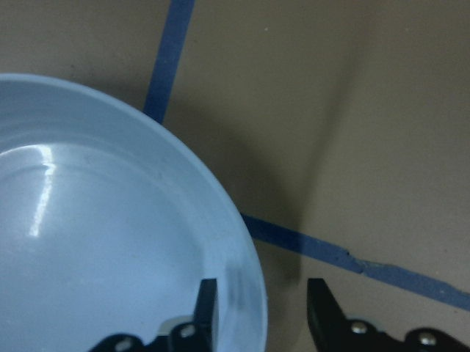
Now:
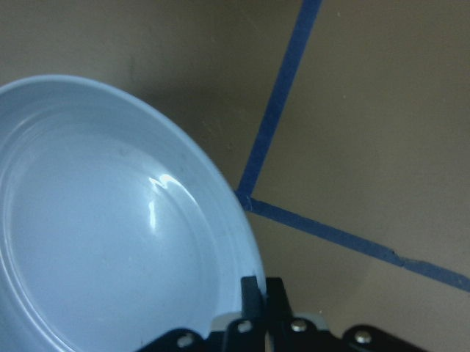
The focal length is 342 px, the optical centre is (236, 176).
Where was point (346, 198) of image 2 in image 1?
[278, 178]
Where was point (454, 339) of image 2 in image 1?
out of view
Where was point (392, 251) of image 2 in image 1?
[346, 251]
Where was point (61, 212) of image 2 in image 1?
out of view
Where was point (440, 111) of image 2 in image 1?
[401, 46]
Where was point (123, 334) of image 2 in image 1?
out of view
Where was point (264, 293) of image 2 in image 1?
on the gripper
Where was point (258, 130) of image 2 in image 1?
[150, 83]
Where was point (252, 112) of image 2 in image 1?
[140, 58]
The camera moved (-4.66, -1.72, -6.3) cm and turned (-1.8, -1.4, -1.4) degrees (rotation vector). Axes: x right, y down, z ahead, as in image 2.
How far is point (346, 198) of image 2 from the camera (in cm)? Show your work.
Match in image 1: (278, 178)
Lens distortion: small
Corrected for the turn = (278, 178) rotated by (1.8, 1.4, 1.4) degrees = (287, 168)
Disparity in x = 287 - 346 = -59 px
Pixels from centre = 287 - 236 = 51 px
Depth = (focal length * move right - pixels from centre * move ahead) / disparity = (342 * (-4.66) - 51 * (-6.3)) / (-59) = (-1593.72 - (-321.3)) / (-59) = -1272.42 / (-59) = 21.6 cm
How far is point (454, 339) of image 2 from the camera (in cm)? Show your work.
Match in image 1: out of view, so can't triangulate
Depth by eye ~ 22.7 cm
